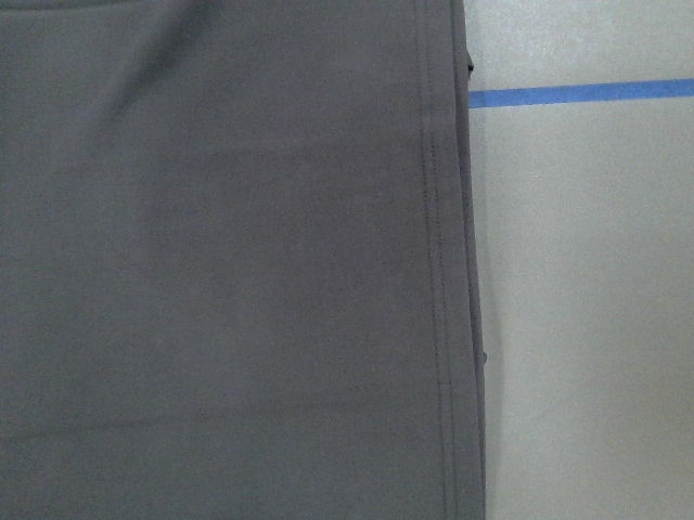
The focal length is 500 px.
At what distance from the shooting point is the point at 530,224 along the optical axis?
28.7cm

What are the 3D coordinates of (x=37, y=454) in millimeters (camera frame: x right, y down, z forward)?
(-196, 124, 315)

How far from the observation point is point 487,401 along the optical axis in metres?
0.286

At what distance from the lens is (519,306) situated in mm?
287

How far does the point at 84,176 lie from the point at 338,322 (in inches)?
7.46

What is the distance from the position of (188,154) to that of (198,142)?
1.0 cm

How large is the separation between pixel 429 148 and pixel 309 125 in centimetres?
7.4

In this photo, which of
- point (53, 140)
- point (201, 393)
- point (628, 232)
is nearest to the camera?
point (628, 232)

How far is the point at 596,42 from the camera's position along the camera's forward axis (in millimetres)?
287

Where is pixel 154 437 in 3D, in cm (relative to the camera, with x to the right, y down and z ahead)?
(-11.7, 10.8, 30.3)

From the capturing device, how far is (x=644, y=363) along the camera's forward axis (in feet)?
0.910

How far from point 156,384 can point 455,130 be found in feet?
0.770

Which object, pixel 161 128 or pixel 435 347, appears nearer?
pixel 435 347

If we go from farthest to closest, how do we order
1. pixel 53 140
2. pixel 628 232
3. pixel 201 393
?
pixel 53 140 > pixel 201 393 > pixel 628 232

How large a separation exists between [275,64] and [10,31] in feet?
0.615

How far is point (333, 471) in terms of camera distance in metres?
0.290

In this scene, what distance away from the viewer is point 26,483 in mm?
315

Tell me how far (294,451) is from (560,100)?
25.5cm

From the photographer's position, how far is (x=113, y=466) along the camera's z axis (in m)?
0.306

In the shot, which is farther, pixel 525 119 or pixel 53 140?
pixel 53 140

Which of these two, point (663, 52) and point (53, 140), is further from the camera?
point (53, 140)

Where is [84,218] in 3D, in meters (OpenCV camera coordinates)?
(-0.169, -0.026, 0.320)

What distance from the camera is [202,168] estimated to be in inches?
12.20
